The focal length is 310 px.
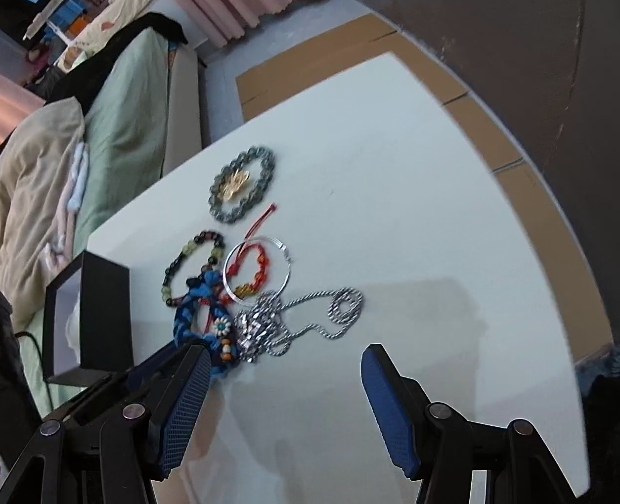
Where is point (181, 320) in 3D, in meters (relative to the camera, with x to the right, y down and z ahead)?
(-0.097, 0.051, 0.212)

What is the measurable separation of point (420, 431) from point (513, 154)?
0.752m

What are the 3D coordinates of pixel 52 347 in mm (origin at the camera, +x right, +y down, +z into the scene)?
(-277, 99, 230)

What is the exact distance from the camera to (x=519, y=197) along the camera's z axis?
55.6 cm

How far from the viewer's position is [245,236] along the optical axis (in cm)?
22.9

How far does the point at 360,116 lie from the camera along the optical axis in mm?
224

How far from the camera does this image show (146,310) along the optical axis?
9.84 inches

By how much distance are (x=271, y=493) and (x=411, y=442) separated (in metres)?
0.144

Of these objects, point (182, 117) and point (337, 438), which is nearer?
point (337, 438)

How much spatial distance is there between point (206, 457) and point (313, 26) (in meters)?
1.493

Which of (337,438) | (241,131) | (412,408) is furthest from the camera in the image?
(241,131)

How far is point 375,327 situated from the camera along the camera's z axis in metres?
0.169

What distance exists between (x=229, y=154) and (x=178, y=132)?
62.4 centimetres

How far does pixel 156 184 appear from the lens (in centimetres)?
31.2

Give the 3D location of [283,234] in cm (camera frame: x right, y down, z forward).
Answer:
(-1.9, -1.2, 21.7)

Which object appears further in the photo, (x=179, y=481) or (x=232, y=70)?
(x=232, y=70)

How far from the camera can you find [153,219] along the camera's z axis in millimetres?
291

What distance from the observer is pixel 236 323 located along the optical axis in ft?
0.672

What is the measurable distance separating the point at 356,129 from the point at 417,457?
0.217m

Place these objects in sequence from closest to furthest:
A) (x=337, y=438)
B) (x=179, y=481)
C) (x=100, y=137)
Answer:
(x=337, y=438), (x=179, y=481), (x=100, y=137)

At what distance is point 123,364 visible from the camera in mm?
223

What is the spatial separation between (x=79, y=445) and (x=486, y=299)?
0.188 metres

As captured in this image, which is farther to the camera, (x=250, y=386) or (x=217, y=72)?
(x=217, y=72)
